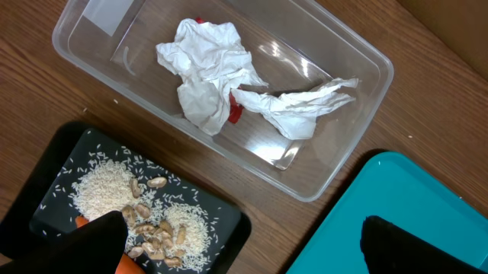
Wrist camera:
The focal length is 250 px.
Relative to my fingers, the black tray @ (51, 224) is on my left.
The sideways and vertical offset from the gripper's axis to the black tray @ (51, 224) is 0.262 m left and 0.178 m down.
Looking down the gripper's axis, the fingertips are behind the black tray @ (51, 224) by 0.174 m.
